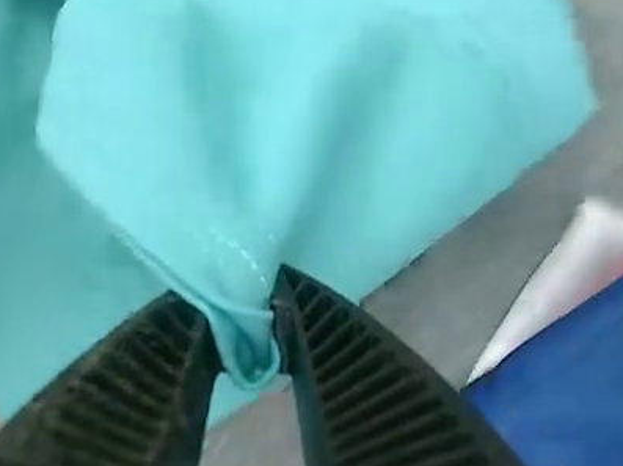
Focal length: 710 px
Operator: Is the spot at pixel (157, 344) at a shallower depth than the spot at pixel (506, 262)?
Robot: Yes.
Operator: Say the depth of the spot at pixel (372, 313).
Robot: Around 27.0cm.
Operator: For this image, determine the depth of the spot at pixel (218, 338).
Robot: Close to 12.2cm.
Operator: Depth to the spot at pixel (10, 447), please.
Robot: Somewhere near 8.7cm.
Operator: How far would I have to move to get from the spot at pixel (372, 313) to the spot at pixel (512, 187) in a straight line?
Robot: I get 7.0cm.
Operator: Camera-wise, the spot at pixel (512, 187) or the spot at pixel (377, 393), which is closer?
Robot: The spot at pixel (377, 393) is the nearer one.
